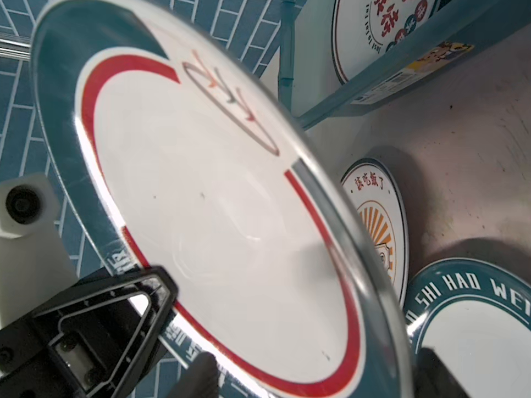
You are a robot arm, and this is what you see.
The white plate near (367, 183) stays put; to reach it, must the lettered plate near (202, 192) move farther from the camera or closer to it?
Farther.
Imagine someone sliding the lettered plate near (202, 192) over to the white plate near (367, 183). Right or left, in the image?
Right.
